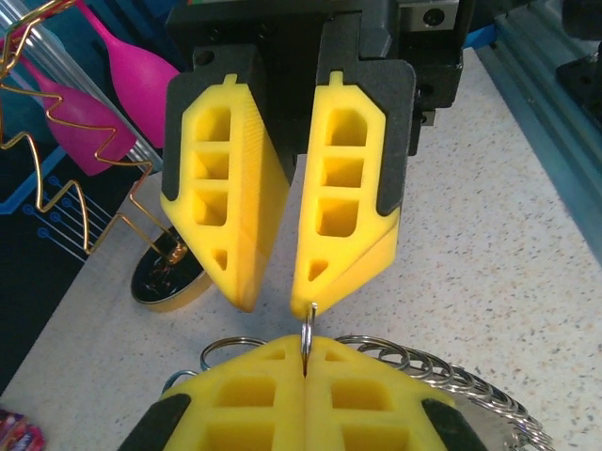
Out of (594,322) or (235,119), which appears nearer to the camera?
(235,119)

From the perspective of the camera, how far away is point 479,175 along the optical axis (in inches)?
14.51

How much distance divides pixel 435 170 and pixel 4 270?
62.1 cm

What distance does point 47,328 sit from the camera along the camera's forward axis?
0.561 metres

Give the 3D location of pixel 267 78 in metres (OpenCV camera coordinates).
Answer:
(-0.011, -0.048, 0.120)

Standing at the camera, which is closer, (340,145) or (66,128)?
(340,145)

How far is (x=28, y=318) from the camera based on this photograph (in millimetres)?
553

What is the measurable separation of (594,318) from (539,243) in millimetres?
70

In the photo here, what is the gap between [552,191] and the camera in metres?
0.318

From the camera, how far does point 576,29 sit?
0.956 ft

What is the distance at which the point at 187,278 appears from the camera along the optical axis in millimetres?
446

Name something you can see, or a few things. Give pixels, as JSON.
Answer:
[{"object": "small silver metal ring", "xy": [306, 330]}, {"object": "keyring", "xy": [461, 381]}]

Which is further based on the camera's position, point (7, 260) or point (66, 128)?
point (7, 260)

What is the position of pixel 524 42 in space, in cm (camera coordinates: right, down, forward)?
(29.9, -24.4, 48.5)

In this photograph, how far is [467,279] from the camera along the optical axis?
0.989ft

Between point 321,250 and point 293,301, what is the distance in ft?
0.050

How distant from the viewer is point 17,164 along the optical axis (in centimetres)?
59.6

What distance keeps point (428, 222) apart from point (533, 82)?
232 millimetres
